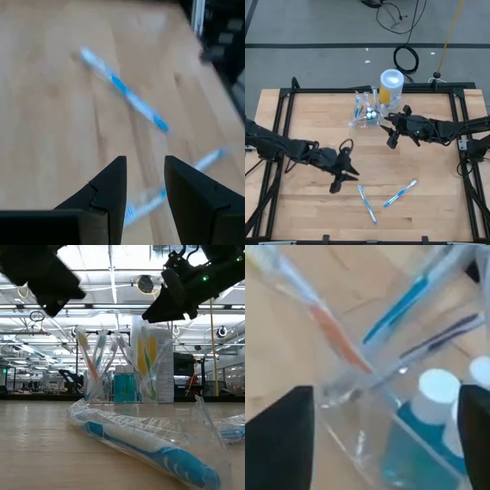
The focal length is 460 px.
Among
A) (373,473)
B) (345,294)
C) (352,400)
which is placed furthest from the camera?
(345,294)

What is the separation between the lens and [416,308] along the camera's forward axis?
0.933 ft

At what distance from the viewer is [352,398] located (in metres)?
0.346

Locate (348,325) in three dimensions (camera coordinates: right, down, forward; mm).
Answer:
(-17, -37, 397)

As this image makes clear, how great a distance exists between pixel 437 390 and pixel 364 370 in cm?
5.8

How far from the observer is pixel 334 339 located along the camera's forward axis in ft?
0.890

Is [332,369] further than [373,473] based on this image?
Yes

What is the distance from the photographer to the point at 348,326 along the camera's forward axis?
0.395 m

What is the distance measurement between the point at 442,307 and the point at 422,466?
0.690 feet

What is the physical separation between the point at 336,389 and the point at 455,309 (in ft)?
0.495

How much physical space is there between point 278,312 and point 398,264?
14.4 cm

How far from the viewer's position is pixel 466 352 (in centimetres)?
39.5

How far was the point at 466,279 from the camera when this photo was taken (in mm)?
470

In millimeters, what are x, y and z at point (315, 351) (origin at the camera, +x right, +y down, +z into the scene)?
(-43, -14, 375)

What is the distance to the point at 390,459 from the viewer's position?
0.285 metres

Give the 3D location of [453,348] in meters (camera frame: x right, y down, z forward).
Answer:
(0.073, -0.017, 0.398)

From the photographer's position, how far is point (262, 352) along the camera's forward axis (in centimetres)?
36.6

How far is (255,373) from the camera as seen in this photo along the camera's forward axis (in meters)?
0.350

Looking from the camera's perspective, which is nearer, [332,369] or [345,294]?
[332,369]

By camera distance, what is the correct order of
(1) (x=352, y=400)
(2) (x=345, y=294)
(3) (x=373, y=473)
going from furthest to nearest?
(2) (x=345, y=294) → (1) (x=352, y=400) → (3) (x=373, y=473)

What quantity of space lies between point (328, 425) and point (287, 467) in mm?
255

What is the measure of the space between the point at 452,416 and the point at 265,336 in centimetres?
19.8
